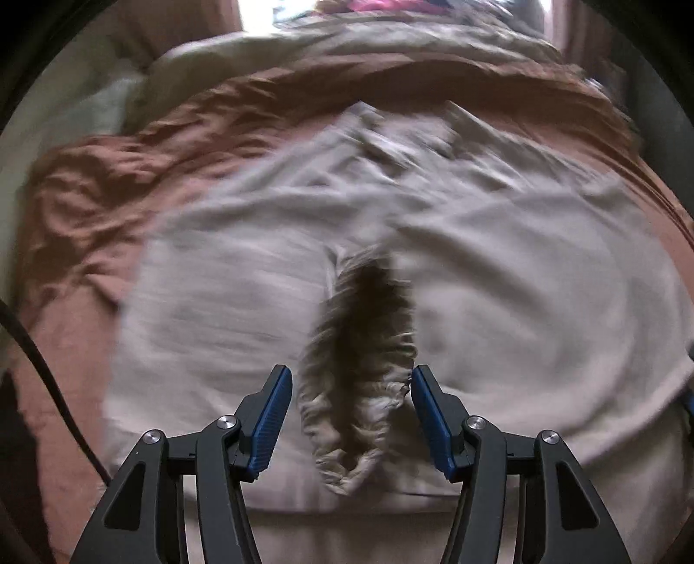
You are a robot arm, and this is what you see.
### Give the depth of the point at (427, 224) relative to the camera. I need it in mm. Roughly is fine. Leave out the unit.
192

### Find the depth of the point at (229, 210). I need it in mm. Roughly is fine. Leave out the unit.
233

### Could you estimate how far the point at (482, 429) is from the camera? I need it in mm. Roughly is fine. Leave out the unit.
70

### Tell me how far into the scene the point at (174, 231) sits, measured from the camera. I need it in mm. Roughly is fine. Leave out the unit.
237

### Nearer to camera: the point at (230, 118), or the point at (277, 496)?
point at (277, 496)

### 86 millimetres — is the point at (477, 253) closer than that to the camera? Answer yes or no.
no

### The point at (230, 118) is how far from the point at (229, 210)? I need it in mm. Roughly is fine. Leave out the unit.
291

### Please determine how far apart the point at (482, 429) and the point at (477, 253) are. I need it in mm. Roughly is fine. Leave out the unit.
136

